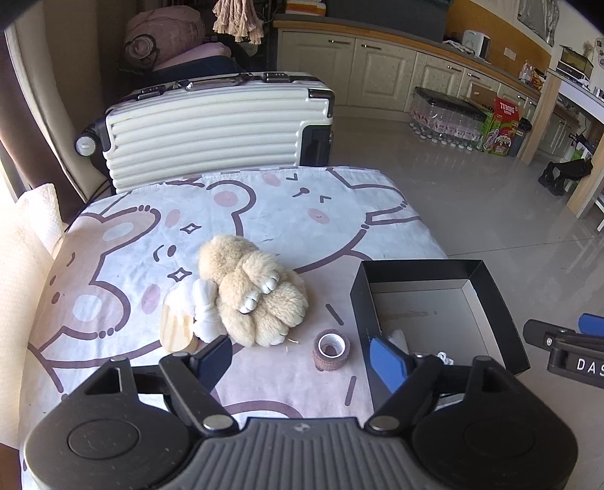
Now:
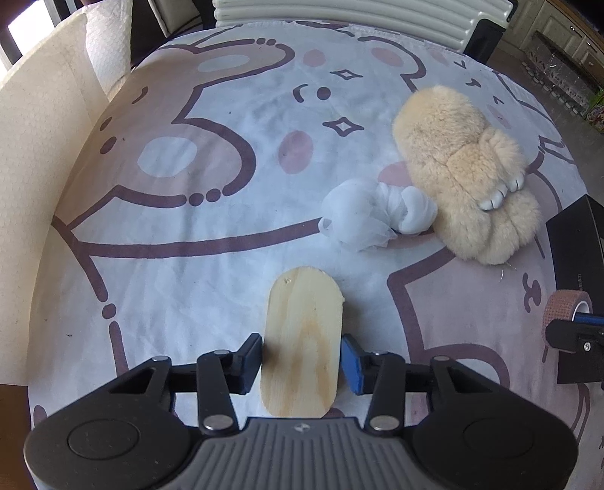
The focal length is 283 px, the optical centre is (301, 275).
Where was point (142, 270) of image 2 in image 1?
[79, 375]
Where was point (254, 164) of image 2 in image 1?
[129, 310]
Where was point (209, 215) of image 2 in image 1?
[108, 343]
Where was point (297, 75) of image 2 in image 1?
[158, 238]
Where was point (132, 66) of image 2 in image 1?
[65, 229]
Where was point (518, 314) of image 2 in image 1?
[309, 375]
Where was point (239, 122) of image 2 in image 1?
[122, 283]
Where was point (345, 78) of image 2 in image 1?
[188, 233]
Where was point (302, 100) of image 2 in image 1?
[158, 259]
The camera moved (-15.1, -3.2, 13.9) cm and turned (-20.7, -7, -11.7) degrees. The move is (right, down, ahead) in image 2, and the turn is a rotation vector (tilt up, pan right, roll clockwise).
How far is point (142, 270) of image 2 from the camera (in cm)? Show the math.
Match in image 1: (79, 375)
Lens distortion: too large to triangulate
Depth ~ 18.9 cm
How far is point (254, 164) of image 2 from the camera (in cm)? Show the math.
Match in image 1: (129, 310)
Lens distortion: too large to triangulate
Depth ~ 21.7 cm
